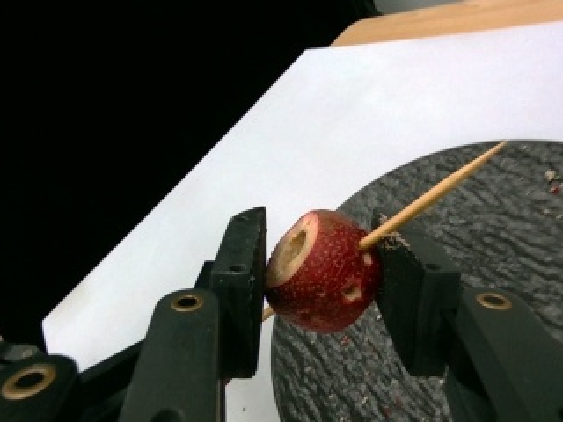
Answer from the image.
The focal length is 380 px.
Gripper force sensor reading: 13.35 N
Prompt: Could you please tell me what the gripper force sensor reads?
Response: It reads 13.35 N.

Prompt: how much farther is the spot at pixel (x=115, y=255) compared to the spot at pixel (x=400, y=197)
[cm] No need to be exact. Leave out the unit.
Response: 24

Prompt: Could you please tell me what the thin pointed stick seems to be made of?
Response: It seems to be made of wood or bamboo.

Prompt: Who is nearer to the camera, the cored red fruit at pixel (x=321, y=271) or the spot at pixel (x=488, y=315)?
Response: spot at pixel (x=488, y=315)

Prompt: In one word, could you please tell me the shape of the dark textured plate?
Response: Round

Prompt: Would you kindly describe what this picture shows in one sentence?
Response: A black gripper holds a red fruit pierced by a thin skewer, above a dark textured plate and a white surface.

